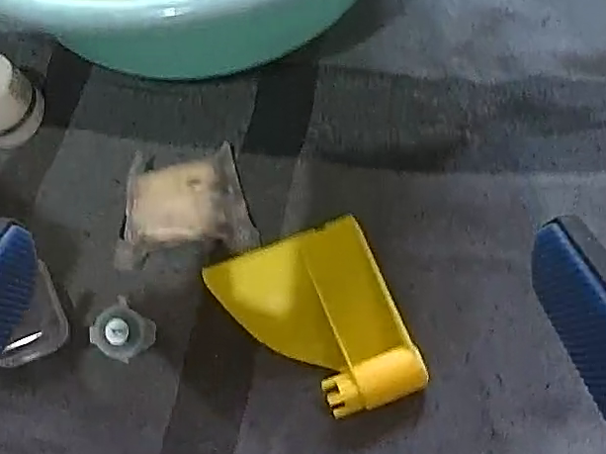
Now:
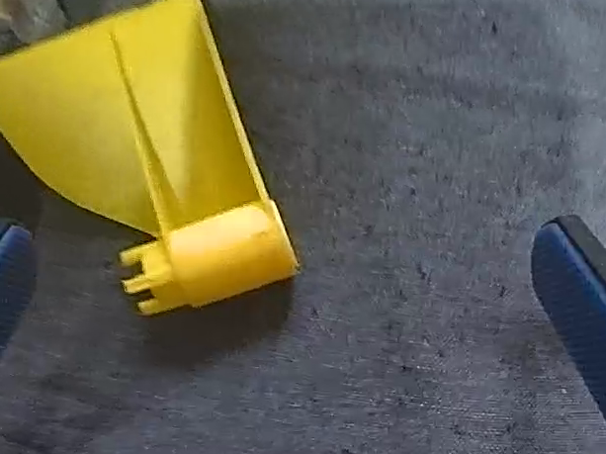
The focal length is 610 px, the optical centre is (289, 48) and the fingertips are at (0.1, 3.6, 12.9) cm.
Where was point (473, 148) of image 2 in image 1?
[526, 303]
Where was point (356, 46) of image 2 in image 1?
[453, 245]
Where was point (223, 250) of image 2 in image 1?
[387, 374]
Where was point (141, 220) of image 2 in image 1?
[331, 361]
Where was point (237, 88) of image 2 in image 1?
[386, 276]
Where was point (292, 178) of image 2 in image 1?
[420, 329]
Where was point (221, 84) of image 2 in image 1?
[376, 275]
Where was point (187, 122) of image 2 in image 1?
[356, 299]
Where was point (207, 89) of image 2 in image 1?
[367, 278]
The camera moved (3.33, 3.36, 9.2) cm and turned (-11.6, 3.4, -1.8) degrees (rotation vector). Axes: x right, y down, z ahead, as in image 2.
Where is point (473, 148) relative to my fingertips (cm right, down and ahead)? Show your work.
Same point in image 1: (526, 303)
Lens distortion: too large to triangulate
Depth ≈ 13.9 cm
Right of the camera ≈ 4.4 cm
Down from the camera ≈ 2.4 cm
Offset = (right, down, depth) - fingertips = (4.4, 2.4, 13.9) - (0.1, 3.6, 12.9) = (4.3, -1.2, 1.0) cm
Between the fingers? maybe
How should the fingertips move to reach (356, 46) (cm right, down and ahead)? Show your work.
Same point in image 1: (453, 245)
Lens distortion: too large to triangulate
Depth ≈ 15.4 cm
Right of the camera = (x - centre x) · depth / focal length = (356 - 289) · 15.4 / 610 = 1.7 cm
Down from the camera = (y - centre y) · depth / focal length = (46 - 48) · 15.4 / 610 = -0.1 cm
Offset = (right, down, depth) - fingertips = (1.7, -0.1, 15.4) - (0.1, 3.6, 12.9) = (1.6, -3.7, 2.5) cm
Between the fingers? no
